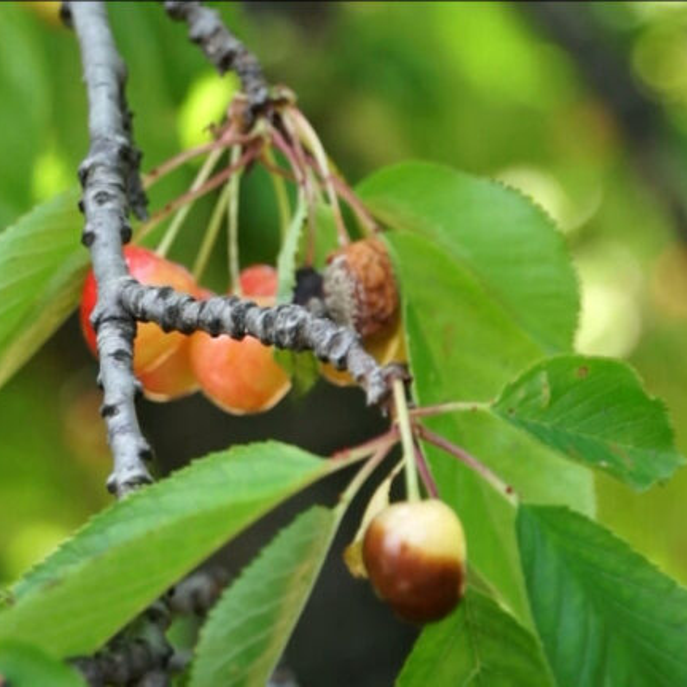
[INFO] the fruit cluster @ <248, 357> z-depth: 40.0 cm
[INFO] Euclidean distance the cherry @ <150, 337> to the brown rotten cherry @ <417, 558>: 9.2 cm
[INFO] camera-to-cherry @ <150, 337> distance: 39.9 cm
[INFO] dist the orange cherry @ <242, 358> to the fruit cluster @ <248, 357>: 0.1 cm
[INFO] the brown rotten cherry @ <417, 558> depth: 32.2 cm
